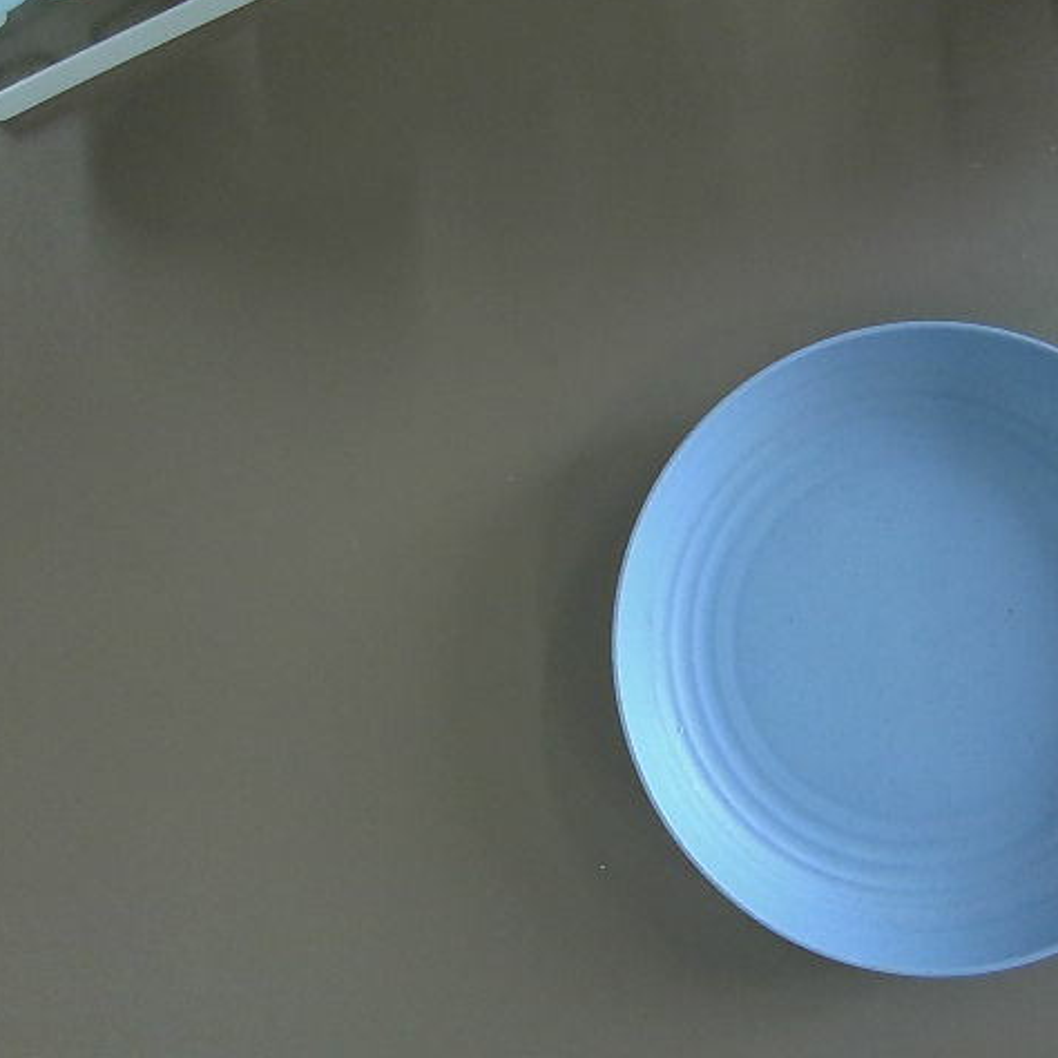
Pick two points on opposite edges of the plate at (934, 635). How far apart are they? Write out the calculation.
Actual size: about 23.0 cm
Opposite edges: (933, 322), (933, 974)
Size in the image = 974 - 322 = 652 px
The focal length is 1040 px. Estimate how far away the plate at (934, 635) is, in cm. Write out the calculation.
Distance = focal length * actual size / size in the image = 1040 * 23.0 / 652 = 36.7 cm
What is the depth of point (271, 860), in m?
0.375
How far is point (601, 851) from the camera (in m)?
0.381
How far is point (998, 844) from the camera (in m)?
0.382
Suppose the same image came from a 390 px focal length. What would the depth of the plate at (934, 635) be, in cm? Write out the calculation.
Distance = focal length * actual size / size in the image = 390 * 23.0 / 652 = 13.8 cm
